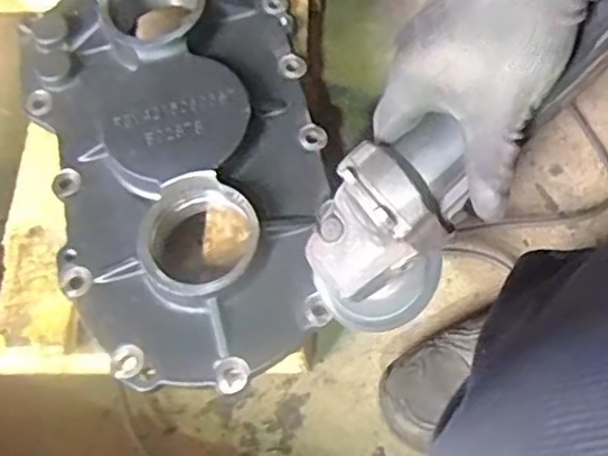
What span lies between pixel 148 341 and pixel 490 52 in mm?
303

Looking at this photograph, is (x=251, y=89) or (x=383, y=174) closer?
(x=383, y=174)

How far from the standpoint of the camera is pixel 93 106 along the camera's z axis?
0.575 m

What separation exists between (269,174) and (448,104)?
19.9 centimetres

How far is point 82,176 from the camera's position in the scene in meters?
0.556

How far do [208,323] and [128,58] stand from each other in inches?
9.25

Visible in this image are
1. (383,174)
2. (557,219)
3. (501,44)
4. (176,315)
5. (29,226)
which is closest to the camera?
(501,44)

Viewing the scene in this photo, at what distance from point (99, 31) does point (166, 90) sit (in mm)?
86

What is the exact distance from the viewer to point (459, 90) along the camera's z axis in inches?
14.13

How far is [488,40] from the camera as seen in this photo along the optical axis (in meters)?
0.344

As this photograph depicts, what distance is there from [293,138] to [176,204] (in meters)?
0.106

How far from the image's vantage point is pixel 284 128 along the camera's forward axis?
1.825 ft

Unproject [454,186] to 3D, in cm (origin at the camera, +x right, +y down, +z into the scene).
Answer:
(8.7, -2.4, 39.6)

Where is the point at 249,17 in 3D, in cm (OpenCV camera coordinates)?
(-4.6, -18.1, 60.3)

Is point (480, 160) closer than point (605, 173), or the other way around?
point (480, 160)

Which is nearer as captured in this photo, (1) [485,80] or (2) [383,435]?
(1) [485,80]

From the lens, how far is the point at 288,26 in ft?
1.971

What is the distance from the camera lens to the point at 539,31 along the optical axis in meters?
0.334

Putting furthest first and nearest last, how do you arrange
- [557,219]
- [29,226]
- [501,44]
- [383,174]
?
[557,219], [29,226], [383,174], [501,44]

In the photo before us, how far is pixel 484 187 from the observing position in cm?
38.6

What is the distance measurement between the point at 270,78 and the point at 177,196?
132 mm

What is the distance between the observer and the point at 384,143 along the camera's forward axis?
420 mm

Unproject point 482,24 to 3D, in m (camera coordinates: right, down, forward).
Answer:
(0.090, -0.103, 0.344)
